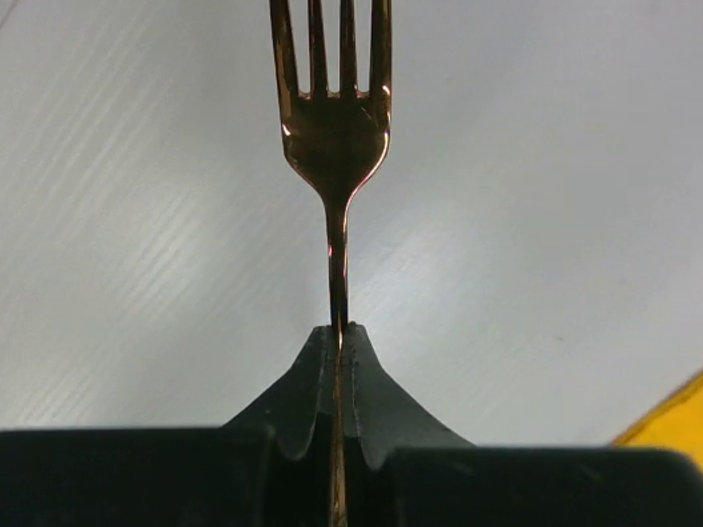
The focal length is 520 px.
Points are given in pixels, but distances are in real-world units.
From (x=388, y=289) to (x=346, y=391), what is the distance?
5.68 inches

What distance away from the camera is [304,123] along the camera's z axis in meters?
0.123

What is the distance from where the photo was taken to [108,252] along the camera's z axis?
0.690ft

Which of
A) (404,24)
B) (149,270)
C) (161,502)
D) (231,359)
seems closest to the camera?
(161,502)

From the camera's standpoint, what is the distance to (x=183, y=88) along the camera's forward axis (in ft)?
0.628

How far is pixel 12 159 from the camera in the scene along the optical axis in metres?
0.191

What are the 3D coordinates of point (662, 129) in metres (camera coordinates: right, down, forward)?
(0.134, -0.058, 0.227)

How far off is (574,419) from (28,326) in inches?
10.86

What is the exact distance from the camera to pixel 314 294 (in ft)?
0.763

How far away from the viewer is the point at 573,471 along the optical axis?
0.032 m

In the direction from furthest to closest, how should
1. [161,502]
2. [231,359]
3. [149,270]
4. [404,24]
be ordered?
[231,359], [149,270], [404,24], [161,502]

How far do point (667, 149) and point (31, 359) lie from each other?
29.5 cm

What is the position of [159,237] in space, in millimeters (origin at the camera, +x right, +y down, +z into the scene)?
(-79, -11, 211)

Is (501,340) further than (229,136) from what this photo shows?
Yes

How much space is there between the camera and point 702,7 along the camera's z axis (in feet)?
0.688

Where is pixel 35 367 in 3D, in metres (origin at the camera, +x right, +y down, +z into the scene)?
(-0.141, 0.047, 0.225)

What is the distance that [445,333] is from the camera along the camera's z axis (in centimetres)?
25.1

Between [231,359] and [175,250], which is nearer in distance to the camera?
[175,250]

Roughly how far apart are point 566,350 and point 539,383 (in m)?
0.022

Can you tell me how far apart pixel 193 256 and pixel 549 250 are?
160 millimetres

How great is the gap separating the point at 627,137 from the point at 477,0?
3.52 inches

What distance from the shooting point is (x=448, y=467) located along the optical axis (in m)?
0.032

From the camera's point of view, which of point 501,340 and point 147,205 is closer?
point 147,205
